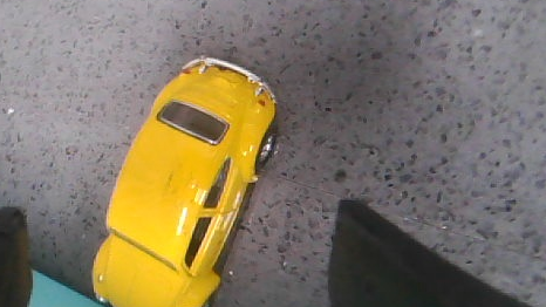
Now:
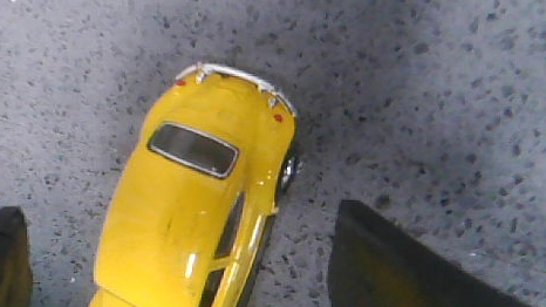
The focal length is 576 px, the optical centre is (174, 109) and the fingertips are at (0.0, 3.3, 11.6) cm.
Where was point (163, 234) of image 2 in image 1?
[165, 185]
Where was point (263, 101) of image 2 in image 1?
[250, 89]
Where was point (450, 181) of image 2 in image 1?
[393, 160]
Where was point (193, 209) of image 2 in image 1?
[190, 166]
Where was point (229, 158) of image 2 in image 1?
[220, 130]
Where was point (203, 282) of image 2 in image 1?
[193, 226]
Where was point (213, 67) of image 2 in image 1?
[213, 60]
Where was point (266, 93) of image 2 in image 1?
[254, 83]
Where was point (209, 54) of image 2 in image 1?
[210, 51]
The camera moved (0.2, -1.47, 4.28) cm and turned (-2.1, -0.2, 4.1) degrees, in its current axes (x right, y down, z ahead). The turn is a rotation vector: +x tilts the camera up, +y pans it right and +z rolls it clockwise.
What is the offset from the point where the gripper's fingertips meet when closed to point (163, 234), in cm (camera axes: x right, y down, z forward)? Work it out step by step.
Match in image 1: (165, 185)
Lens distortion: small
With the camera's turn undone = (165, 185) rotated by (2.1, 0.2, -4.1) degrees = (172, 164)
Shift in y = 164 - 234 = -70 px
Pixels from centre = 164 - 109 = 55 px
Depth = (focal length × move down - pixels from centre × move ahead) / shift = (576 × (-1.47) - 55 × 4.28) / (-70) = (-846.72 - 235.4) / (-70) = -1082.12 / (-70) = 15.5 cm
Right of the camera = (x - centre x) × depth / focal length = (163 - 174) × 15.5 / 576 = -0.3 cm
Down from the camera = (y - centre y) × depth / focal length = (234 - 109) × 15.5 / 576 = 3.4 cm
Offset = (right, down, depth) - fingertips = (-0.3, 3.4, 15.5) - (0.0, 3.3, 11.6) = (-0.3, 0.1, 3.9) cm
Between the fingers? no
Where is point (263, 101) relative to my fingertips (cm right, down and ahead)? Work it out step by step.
Match in image 1: (250, 89)
Lens distortion: small
With the camera's turn undone = (250, 89) rotated by (2.1, 0.2, -4.1) degrees = (250, 62)
Shift in y = 62 - 101 = -39 px
Pixels from centre = 62 - 109 = -47 px
Depth = (focal length × move down - pixels from centre × move ahead) / shift = (576 × (-1.47) - (-47) × 4.28) / (-39) = (-846.72 - (-201.16)) / (-39) = -645.56 / (-39) = 16.6 cm
Right of the camera = (x - centre x) × depth / focal length = (263 - 174) × 16.6 / 576 = 2.6 cm
Down from the camera = (y - centre y) × depth / focal length = (101 - 109) × 16.6 / 576 = -0.2 cm
Offset = (right, down, depth) - fingertips = (2.6, -0.2, 16.6) - (0.0, 3.3, 11.6) = (2.6, -3.5, 5.0) cm
Between the fingers? no
